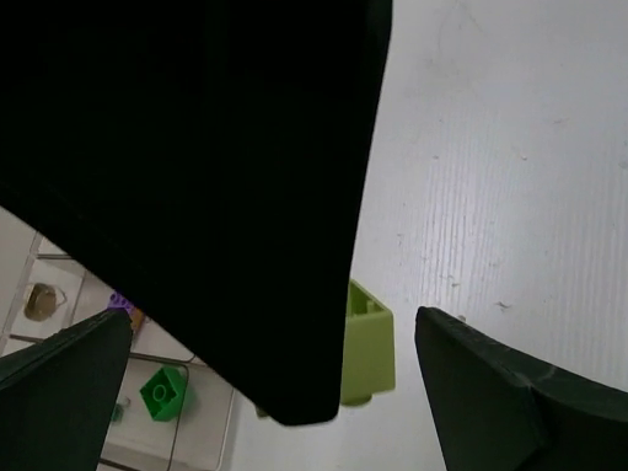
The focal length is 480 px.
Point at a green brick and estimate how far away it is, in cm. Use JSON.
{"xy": [165, 391], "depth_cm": 38.9}
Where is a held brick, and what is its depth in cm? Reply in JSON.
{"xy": [369, 346], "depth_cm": 10.5}
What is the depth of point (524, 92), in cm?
35.7
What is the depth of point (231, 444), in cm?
37.3
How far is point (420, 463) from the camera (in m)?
0.307
